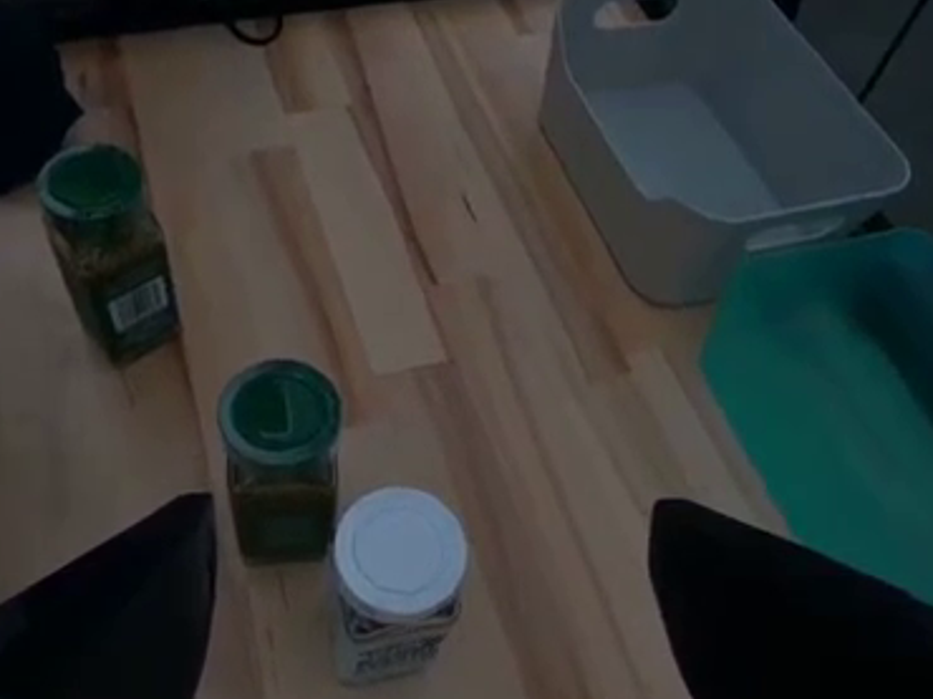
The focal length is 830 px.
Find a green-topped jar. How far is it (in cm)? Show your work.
Position in the image: (107, 243)
Opposite edges: (62, 267), (160, 236)
Apparent span = sqrt((160 - 62)^2 + (267 - 236)^2) = 103 px
Real span: about 4.5 cm
Depth = focal length * real span / apparent span = 830 * 4.5 / 103 = 36.3 cm
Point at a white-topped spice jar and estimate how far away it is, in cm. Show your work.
Position in the image: (399, 556)
Opposite edges: (335, 588), (459, 582)
Apparent span = sqrt((459 - 335)^2 + (588 - 582)^2) = 124 px
Real span: about 4.1 cm
Depth = focal length * real span / apparent span = 830 * 4.1 / 124 = 27.4 cm
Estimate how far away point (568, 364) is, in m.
0.449
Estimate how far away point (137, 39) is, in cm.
56.6
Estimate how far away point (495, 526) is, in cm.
39.6
